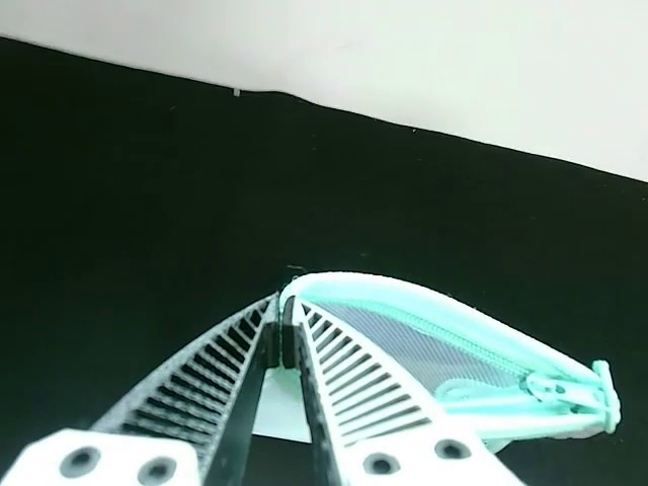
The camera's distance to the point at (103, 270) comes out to 33.7 centimeters.
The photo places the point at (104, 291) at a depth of 33.3 centimeters.
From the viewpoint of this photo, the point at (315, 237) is 36.3 centimeters away.
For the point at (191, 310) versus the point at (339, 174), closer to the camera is the point at (191, 310).
